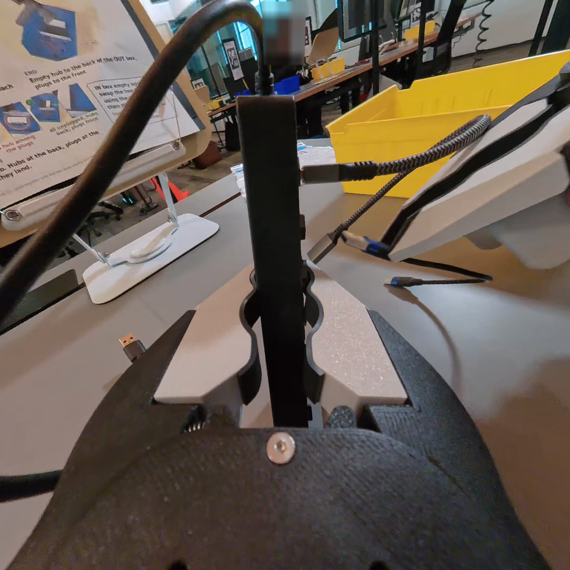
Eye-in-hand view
Along the camera's viewing axis, the small black plug seen at (x=131, y=345) is 221 millimeters out.
The point at (x=238, y=489) is at a depth of 44 millimeters.
From where the picture was taken, the yellow bin seen at (x=431, y=123) is about 254 millimeters away.
Of the black USB hub seen at (x=271, y=200) and the point at (x=175, y=169), the one farther from the camera is the point at (x=175, y=169).
In camera coordinates, the point at (x=119, y=67) has a depth of 285 millimeters.
